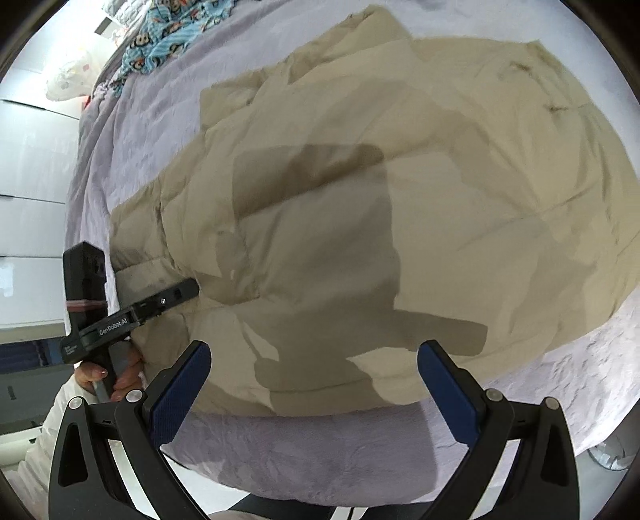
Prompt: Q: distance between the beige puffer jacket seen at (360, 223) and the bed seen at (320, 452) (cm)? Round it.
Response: about 17 cm

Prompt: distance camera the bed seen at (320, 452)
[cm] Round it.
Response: about 15 cm

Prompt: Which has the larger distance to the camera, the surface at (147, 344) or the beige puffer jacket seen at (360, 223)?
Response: the surface at (147, 344)

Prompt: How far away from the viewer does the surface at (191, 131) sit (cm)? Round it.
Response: about 24 cm

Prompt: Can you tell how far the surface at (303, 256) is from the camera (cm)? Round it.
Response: about 17 cm

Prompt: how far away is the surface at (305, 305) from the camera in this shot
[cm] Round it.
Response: about 17 cm

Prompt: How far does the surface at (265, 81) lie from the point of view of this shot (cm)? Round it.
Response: about 19 cm

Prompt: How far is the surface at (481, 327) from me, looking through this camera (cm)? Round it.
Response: about 13 cm

